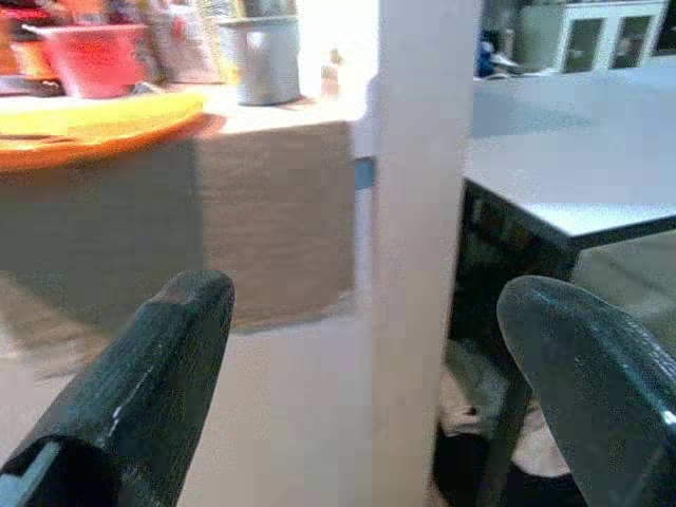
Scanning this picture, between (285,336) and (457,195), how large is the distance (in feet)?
0.715

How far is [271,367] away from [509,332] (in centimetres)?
37.9

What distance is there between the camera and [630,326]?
0.230ft

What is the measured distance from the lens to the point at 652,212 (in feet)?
1.194

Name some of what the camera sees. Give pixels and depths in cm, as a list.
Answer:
- white pillar [424,243]: 42.8 cm

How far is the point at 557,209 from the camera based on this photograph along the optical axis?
14.80 inches

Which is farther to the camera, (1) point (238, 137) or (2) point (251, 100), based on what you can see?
(2) point (251, 100)

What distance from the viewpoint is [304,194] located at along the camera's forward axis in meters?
0.363

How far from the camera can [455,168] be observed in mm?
395

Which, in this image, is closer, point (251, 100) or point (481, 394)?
point (251, 100)

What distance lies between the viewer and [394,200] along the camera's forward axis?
393mm

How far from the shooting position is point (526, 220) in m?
0.394

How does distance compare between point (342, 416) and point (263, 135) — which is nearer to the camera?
point (263, 135)

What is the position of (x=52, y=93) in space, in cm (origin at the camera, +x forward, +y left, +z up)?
(57.8, 39.2, 21.6)

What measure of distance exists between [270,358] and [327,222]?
159 millimetres

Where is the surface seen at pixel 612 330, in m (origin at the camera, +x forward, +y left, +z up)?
(0.070, -0.044, -0.013)

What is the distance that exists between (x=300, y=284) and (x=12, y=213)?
0.227 metres

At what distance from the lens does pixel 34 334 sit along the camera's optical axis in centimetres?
35.2
